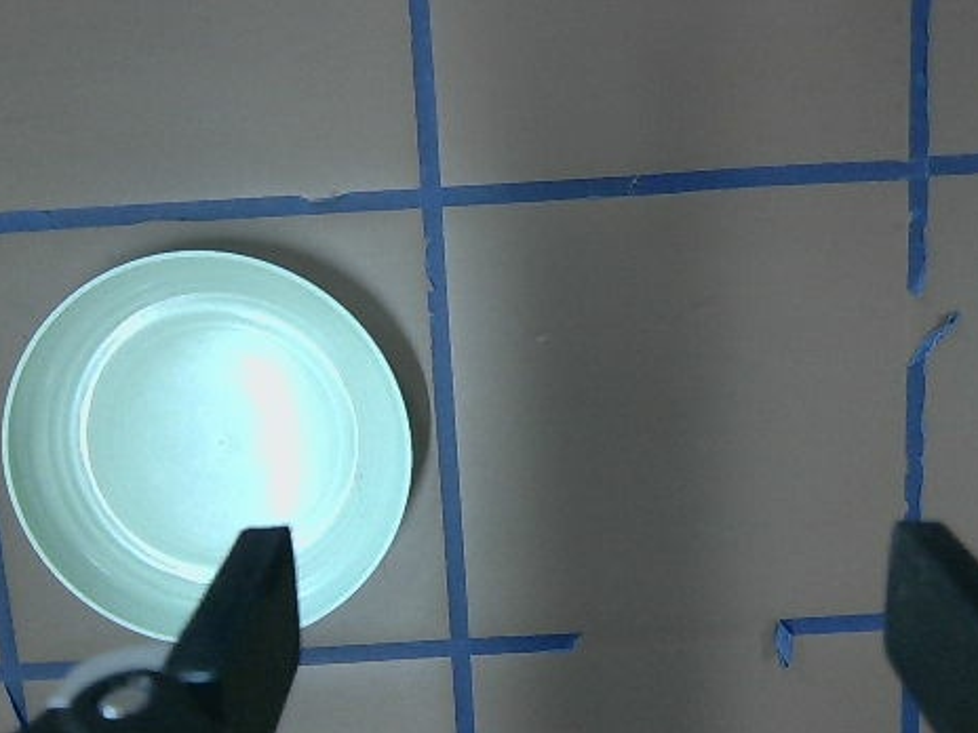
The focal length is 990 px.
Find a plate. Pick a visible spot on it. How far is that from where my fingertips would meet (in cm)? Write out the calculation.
Where the fingertips would meet: at (589, 551), depth ≈ 15.9 cm
Plate: at (199, 399), depth ≈ 49.4 cm
Forward = object depth - fingertip depth = 49.4 - 15.9 = 33.5 cm
Right of the fingertips ≈ -17.1 cm
Down from the fingertips ≈ 0.5 cm
Straight-line distance = sqrt(forward^2 + right^2 + down^2) = sqrt(33.5^2 + (-17.1)^2 + 0.5^2) = 37.6 cm
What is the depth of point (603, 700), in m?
0.528
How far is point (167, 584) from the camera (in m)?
0.506
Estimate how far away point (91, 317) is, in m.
0.476
